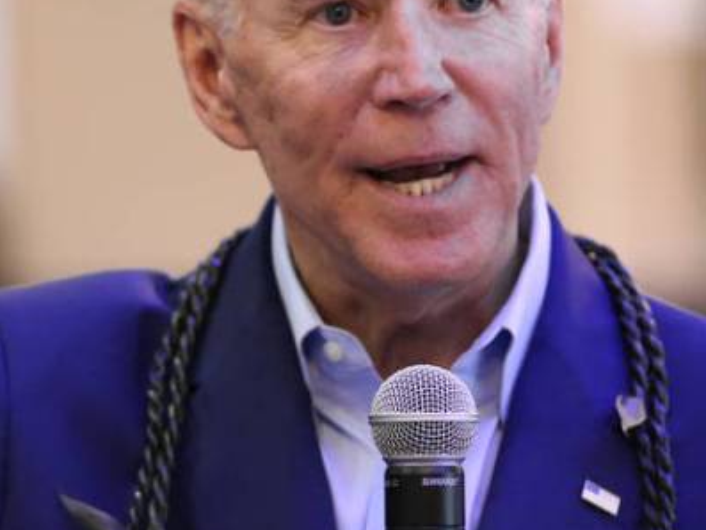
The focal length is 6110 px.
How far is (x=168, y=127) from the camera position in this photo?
72.1ft

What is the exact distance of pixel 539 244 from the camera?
661cm

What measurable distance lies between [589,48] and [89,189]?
208 centimetres

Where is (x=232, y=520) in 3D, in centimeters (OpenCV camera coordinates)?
(-12, 26, 630)

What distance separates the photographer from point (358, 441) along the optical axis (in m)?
6.53

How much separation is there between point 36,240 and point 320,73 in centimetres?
1515

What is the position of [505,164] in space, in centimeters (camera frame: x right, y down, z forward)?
(16, -10, 622)

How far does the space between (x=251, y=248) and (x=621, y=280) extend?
415 mm

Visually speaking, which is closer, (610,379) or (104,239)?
(610,379)

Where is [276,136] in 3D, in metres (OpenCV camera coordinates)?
(-0.08, -0.13, 6.38)

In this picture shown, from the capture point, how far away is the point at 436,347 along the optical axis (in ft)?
21.4

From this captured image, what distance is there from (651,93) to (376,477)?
16.4 meters

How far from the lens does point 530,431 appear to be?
633cm

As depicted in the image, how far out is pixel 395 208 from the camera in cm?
618

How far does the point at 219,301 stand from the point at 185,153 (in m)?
15.2

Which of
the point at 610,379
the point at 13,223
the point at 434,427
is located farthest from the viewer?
the point at 13,223

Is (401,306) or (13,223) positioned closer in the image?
(401,306)

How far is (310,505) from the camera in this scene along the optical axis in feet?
20.6

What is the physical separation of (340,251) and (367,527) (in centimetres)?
30

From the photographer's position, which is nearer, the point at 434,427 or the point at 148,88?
the point at 434,427

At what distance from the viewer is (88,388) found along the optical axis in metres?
6.47

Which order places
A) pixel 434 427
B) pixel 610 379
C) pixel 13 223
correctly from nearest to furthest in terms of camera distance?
pixel 434 427 → pixel 610 379 → pixel 13 223

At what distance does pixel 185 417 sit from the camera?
6.49m
